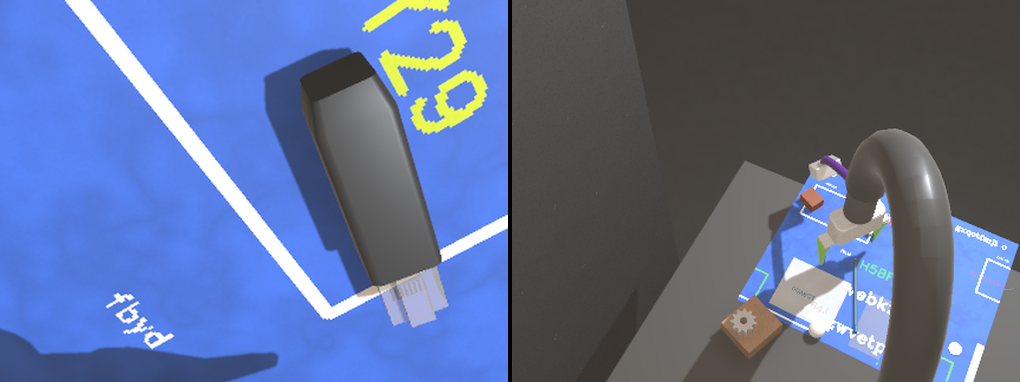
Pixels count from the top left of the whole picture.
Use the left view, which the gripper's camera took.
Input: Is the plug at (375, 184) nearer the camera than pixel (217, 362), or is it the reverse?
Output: plug at (375, 184)
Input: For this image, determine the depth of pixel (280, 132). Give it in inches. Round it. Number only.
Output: 5
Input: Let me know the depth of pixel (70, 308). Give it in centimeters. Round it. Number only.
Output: 13
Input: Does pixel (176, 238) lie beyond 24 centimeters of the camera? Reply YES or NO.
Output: NO
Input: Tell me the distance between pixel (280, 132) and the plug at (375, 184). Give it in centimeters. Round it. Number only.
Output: 2
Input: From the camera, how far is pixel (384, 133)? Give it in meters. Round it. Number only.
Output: 0.11
